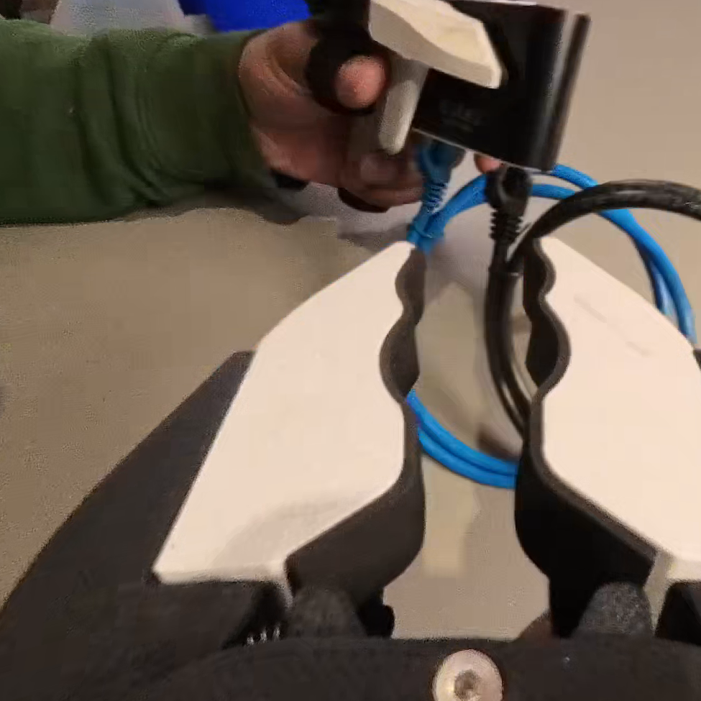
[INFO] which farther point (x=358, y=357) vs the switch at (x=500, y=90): The switch at (x=500, y=90)
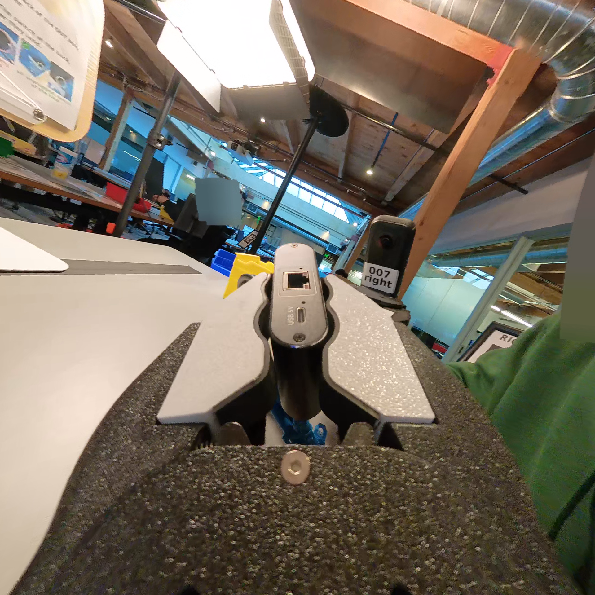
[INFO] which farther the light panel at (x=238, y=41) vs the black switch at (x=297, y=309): The light panel
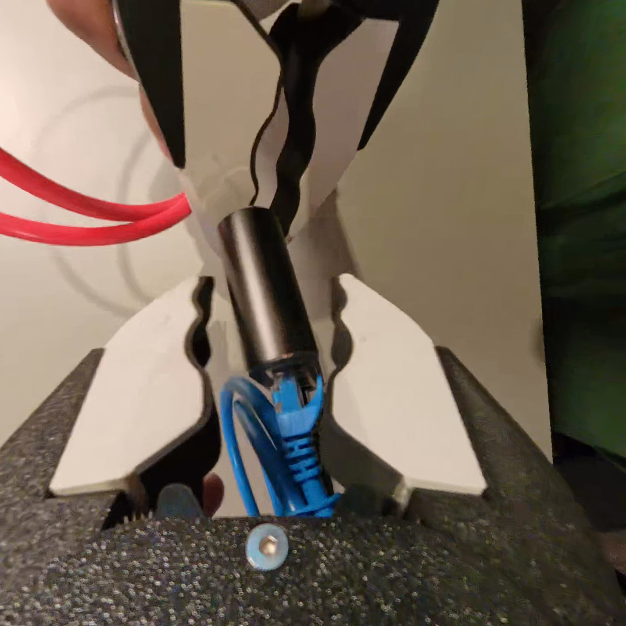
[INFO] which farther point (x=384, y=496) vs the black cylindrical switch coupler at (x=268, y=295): The black cylindrical switch coupler at (x=268, y=295)
